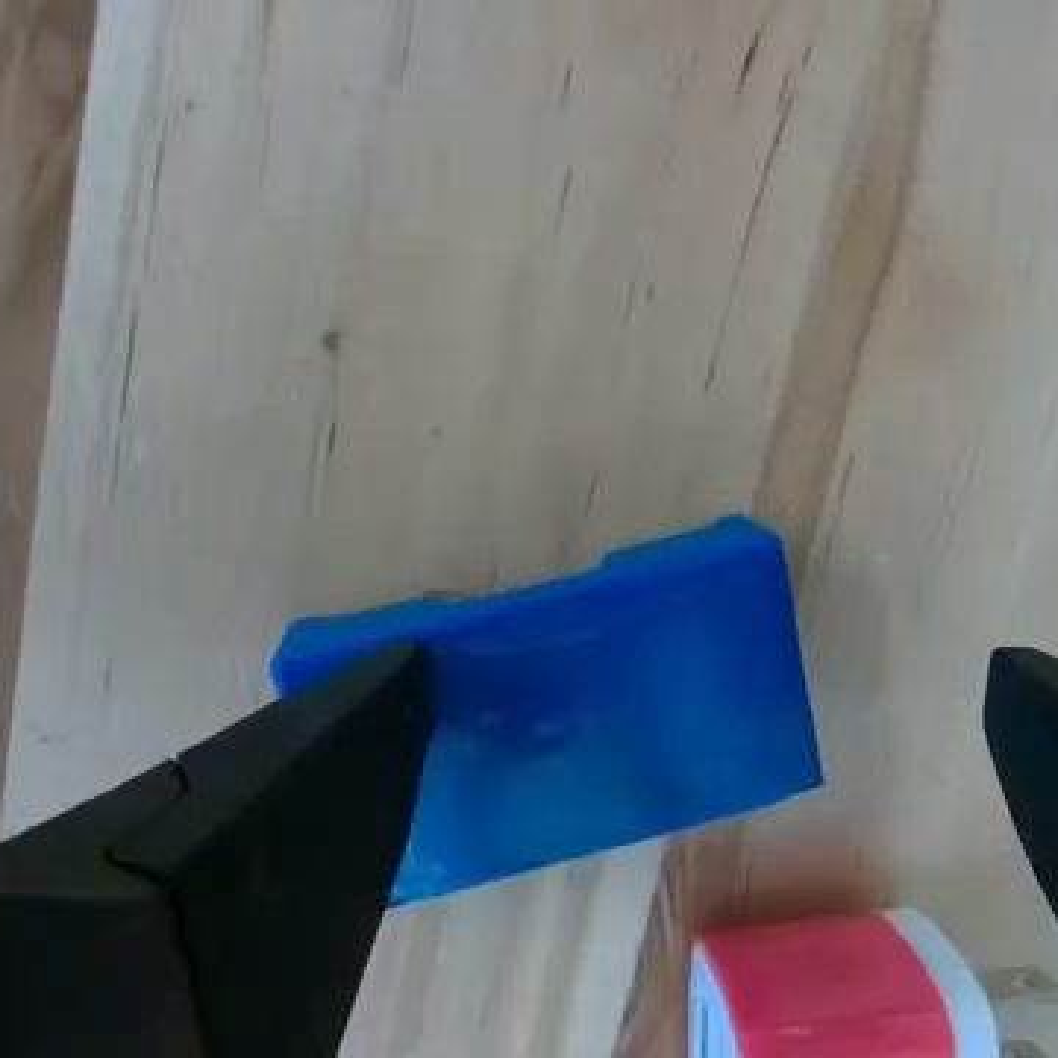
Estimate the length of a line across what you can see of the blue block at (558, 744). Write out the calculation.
Real span ≈ 3.3 cm
Edge pixels: (521, 587), (586, 856)
Span in pixels = sqrt((586 - 521)^2 + (856 - 587)^2) = 277 px
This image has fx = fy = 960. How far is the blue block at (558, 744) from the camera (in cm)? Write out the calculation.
Distance = focal length * real span / span in pixels = 960 * 3.3 / 277 = 11.4 cm
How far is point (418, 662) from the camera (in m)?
0.10
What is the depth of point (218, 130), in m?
0.10
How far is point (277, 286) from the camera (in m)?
0.10
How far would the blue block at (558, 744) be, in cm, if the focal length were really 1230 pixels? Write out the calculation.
Distance = focal length * real span / span in pixels = 1230 * 3.3 / 277 = 14.7 cm
